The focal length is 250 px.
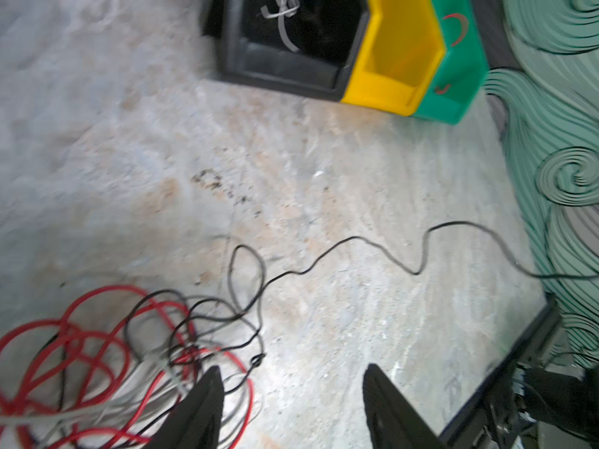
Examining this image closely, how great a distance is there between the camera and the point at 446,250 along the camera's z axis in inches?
14.09

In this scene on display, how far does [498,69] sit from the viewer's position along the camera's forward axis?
601 mm

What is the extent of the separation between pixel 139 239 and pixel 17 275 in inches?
2.21

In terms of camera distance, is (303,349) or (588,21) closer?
(303,349)

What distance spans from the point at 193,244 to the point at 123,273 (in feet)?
0.14

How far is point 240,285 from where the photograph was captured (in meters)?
0.19

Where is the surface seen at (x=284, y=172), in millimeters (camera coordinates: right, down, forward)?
(-14, -44, 231)

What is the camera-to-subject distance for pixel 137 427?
0.456ft

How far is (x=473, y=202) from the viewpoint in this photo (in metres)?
0.44

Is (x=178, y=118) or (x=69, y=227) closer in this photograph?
(x=69, y=227)

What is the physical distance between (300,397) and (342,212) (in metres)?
0.16

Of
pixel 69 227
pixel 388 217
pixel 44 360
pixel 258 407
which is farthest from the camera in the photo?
pixel 388 217

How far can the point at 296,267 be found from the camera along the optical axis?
0.716 ft

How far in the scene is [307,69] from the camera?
21.5 centimetres

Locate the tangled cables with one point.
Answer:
(94,341)

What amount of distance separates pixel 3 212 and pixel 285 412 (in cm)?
20.9

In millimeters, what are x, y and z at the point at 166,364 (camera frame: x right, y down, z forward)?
(-82, 81, 152)

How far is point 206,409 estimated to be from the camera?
0.234 ft
